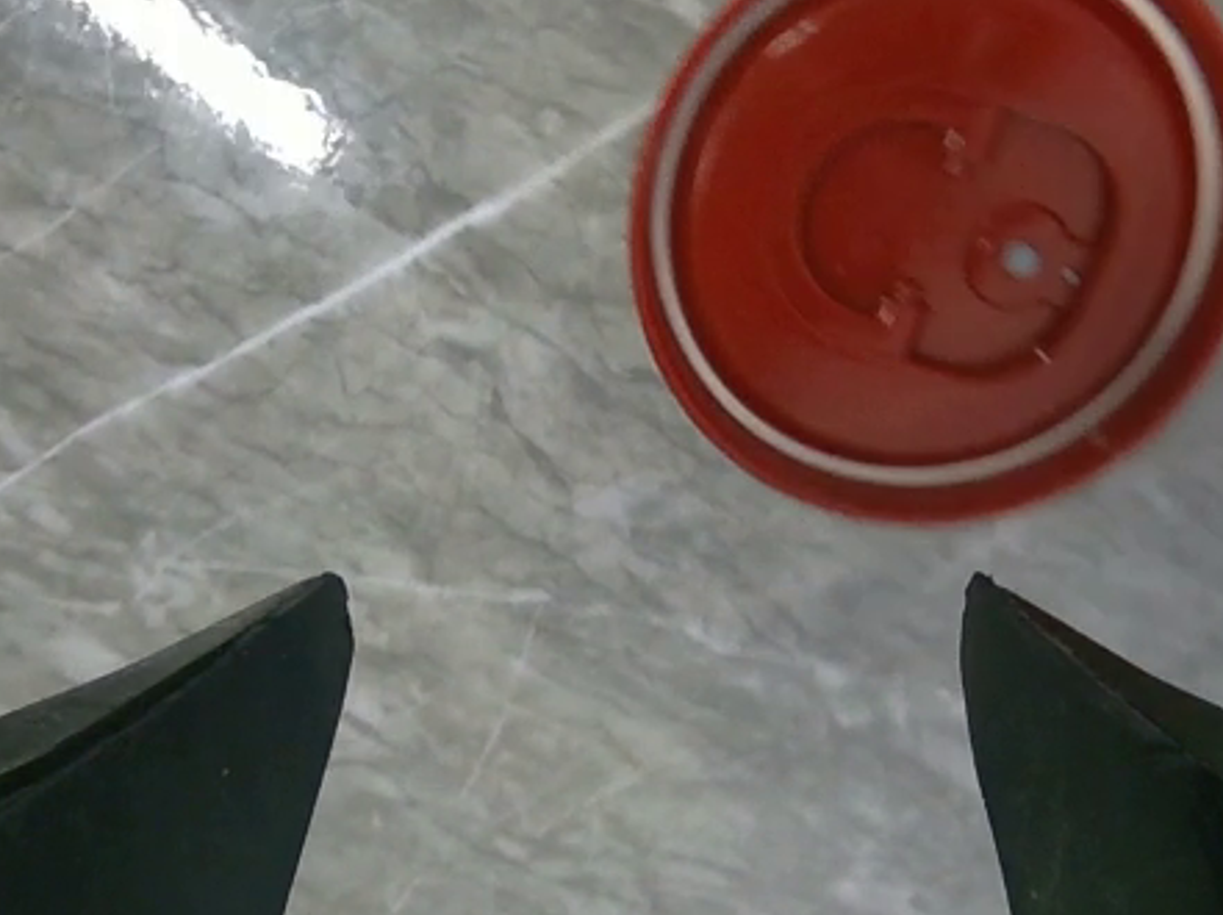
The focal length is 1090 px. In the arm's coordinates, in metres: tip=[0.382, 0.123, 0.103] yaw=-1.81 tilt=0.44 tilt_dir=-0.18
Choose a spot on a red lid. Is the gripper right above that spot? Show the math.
Red lid: at (952, 178)
Where the gripper would land: (676, 387)
Gap right in the image ≈ 0.053 m
Gap up in the image ≈ 0.043 m
Image right, in the arm's axes = (cos(yaw), sin(yaw)) = (cos(-1.81), sin(-1.81)) = (-0.237, -0.972)
Image up, in the arm's axes = (-sin(yaw), cos(yaw)) = (0.972, -0.237)
Move = gap right × image right + gap up × image up = 0.053 × (-0.237, -0.972) + 0.043 × (0.972, -0.237) = (0.029, -0.062) m
New position = tip + move = (0.382, 0.123) + (0.029, -0.062) = (0.411, 0.061) m
Distance to move = √(0.029² + (-0.062)²) = 0.068 m
Lined up (within 0.02 m)? 0.068 ≥ 0.02, so no
